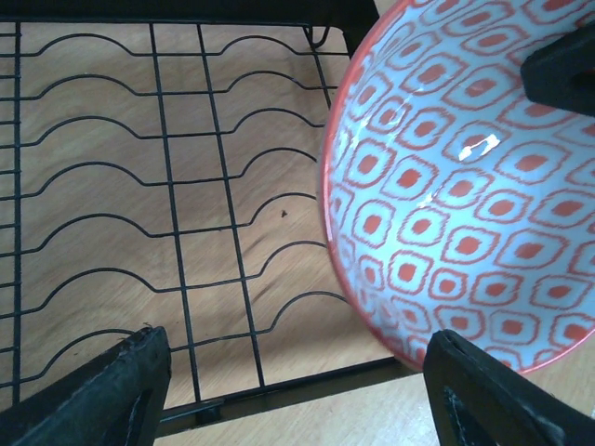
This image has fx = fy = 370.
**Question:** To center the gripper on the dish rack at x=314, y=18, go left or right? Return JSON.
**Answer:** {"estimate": "right"}

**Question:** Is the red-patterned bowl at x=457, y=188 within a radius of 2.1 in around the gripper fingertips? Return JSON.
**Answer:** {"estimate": false}

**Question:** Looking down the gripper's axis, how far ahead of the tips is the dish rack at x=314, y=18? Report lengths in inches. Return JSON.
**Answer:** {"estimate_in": 11.3}

